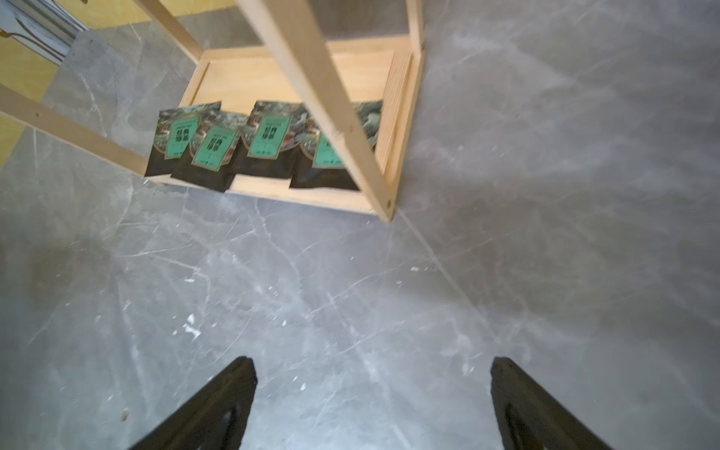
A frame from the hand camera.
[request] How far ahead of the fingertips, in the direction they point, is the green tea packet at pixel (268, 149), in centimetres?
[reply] about 20.9 cm
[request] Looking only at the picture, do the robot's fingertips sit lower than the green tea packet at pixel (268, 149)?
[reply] yes
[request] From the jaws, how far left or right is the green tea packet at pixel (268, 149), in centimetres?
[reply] left 10.7 cm
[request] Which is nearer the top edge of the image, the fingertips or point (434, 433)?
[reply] the fingertips
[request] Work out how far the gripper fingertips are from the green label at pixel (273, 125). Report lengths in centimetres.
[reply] about 25.7 cm
